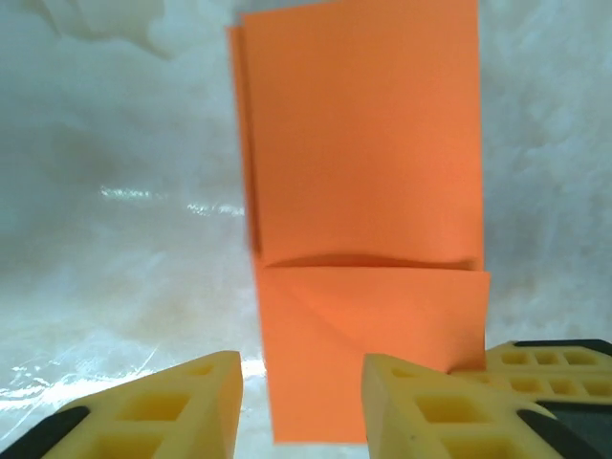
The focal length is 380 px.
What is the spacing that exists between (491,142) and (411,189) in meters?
0.134

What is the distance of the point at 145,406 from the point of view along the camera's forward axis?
7.1cm

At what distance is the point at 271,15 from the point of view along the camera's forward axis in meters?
0.157

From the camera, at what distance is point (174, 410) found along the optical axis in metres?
0.072

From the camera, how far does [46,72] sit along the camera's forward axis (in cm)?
12.0

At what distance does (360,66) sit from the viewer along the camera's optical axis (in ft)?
0.505

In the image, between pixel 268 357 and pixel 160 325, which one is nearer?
pixel 160 325

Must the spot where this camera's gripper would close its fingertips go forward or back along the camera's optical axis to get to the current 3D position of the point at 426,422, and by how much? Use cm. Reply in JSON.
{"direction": "back", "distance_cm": 3.4}

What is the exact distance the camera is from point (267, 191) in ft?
0.539

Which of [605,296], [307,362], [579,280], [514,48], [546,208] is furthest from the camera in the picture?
[605,296]

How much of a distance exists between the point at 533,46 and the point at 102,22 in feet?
0.924

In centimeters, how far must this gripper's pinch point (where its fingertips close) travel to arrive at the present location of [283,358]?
8.6

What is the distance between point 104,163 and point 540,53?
1.000ft

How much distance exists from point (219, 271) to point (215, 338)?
0.097ft

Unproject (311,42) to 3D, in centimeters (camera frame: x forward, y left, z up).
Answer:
(15.6, -0.5, 7.9)

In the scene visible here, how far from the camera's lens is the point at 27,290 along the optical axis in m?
0.125

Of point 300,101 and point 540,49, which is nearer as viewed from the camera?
point 300,101

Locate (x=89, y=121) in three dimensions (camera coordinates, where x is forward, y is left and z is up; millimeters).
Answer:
(128, 72, 38)

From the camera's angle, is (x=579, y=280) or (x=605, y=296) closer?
(x=579, y=280)

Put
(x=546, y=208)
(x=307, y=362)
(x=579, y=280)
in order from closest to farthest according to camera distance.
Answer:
(x=307, y=362) < (x=546, y=208) < (x=579, y=280)

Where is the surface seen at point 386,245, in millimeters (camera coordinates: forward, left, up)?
(162, -37, -5)

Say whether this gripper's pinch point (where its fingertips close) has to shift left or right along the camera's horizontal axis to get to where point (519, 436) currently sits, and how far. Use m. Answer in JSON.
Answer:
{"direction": "right", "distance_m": 0.033}

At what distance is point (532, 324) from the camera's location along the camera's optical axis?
0.317 metres

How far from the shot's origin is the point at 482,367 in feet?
0.465

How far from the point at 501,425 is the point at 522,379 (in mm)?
85

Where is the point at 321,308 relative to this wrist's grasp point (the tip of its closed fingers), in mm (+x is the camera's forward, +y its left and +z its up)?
(75, -9, 1)

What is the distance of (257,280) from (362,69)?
0.330 feet
